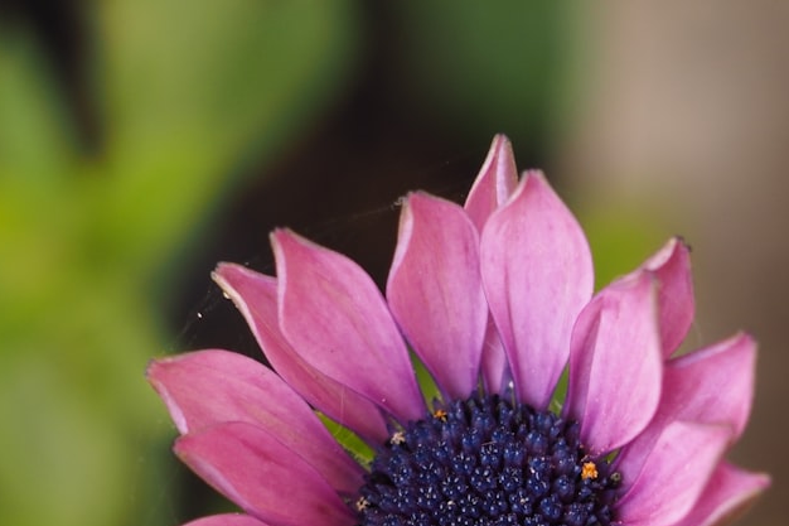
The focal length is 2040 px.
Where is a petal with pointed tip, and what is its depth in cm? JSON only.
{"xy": [535, 283], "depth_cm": 14.7}
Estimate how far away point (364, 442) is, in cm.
16.2
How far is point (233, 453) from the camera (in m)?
0.144
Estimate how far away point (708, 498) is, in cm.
13.3
